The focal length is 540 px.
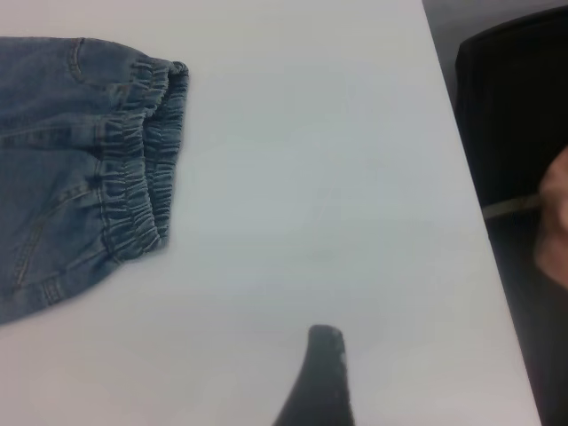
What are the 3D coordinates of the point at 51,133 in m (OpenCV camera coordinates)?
(-0.227, -0.084, 0.543)

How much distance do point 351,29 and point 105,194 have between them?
331mm

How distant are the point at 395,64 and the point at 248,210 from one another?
0.238 meters

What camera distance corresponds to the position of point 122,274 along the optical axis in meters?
0.469

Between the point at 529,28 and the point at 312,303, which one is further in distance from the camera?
the point at 529,28

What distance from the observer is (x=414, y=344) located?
1.394 ft

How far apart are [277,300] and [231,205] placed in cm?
10.3

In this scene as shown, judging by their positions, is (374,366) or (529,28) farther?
(529,28)

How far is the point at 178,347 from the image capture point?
43.4 cm

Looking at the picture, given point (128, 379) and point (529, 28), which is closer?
point (128, 379)

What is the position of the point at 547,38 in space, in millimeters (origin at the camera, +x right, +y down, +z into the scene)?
(313, -210, 637)

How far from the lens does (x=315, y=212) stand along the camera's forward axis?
49.1 centimetres

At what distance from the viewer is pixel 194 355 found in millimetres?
431

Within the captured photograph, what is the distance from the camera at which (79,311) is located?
453mm

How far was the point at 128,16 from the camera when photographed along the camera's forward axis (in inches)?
25.51

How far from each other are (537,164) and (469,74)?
0.667 ft

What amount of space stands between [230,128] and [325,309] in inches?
8.43

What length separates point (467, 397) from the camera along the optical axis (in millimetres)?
404

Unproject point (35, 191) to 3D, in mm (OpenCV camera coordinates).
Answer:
(-229, -25, 512)

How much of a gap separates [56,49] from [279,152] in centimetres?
28.5

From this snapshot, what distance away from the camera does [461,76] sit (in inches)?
27.40
